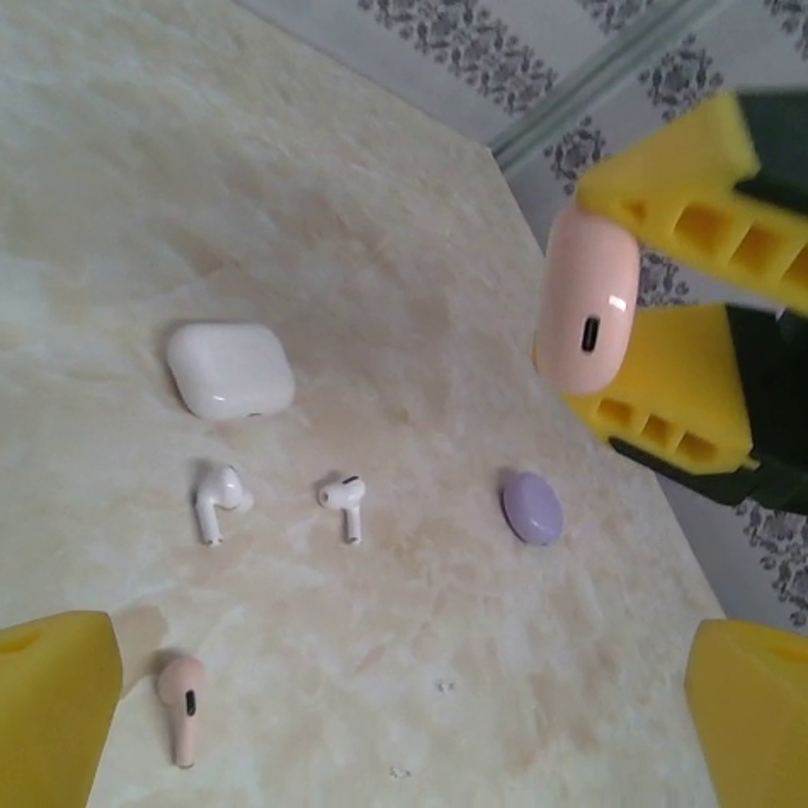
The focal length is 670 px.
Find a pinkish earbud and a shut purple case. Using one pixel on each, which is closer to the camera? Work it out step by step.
Pinkish earbud: pixel (182, 703), depth ≈ 21.4 cm
Shut purple case: pixel (531, 506), depth ≈ 42.7 cm
Comparison: 21.4 < 42.7
Closer to the camera: pinkish earbud
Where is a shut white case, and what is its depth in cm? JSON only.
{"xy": [230, 369], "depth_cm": 28.8}
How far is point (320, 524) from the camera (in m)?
0.31
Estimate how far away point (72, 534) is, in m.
0.23
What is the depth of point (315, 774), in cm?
24.9
